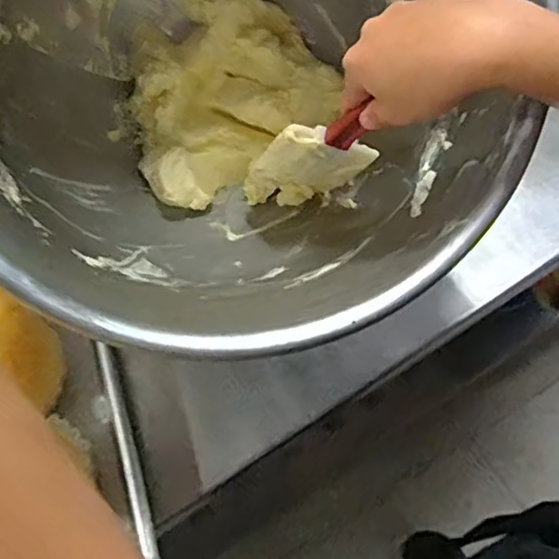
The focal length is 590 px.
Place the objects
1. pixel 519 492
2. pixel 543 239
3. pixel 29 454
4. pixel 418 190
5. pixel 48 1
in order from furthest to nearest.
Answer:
pixel 519 492, pixel 543 239, pixel 48 1, pixel 418 190, pixel 29 454

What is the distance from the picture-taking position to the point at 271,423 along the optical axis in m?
0.470

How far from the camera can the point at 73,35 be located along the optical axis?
0.486 metres

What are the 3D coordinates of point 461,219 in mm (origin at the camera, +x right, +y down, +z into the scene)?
(98, -35, 321)

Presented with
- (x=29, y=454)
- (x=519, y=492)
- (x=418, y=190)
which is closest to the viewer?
(x=29, y=454)

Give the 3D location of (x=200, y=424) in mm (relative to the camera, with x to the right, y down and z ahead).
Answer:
(-59, 100, 467)

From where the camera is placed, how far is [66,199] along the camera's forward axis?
470mm

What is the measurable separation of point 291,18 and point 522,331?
101.0 cm

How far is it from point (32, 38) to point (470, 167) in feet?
1.198

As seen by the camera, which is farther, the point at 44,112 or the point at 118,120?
the point at 118,120

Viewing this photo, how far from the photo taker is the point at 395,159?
0.487 metres

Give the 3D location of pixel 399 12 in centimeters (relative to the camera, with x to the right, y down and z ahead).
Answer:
(6.8, -15.1, 30.8)

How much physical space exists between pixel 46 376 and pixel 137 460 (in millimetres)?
98

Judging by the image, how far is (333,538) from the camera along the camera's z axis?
120.5 cm

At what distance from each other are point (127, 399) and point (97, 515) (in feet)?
0.745

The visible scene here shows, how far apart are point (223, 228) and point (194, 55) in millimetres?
173

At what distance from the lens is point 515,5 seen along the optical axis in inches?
10.45

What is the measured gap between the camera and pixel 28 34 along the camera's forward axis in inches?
17.71

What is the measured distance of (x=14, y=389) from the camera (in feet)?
0.765

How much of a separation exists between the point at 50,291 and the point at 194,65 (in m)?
0.335

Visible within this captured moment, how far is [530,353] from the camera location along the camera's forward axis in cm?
133.3

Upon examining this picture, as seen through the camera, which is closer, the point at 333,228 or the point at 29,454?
the point at 29,454

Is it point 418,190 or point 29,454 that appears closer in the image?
point 29,454
